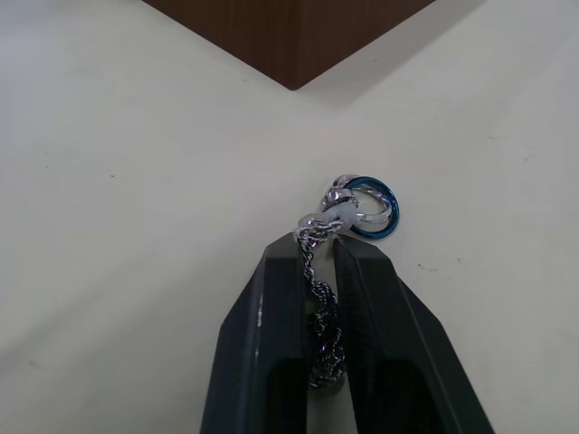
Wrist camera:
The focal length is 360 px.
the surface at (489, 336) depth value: 9 cm
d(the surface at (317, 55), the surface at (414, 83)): 4 cm
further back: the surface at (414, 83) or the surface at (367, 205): the surface at (414, 83)
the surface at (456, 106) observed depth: 14 cm
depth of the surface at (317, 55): 14 cm
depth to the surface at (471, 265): 10 cm
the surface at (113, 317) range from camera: 8 cm
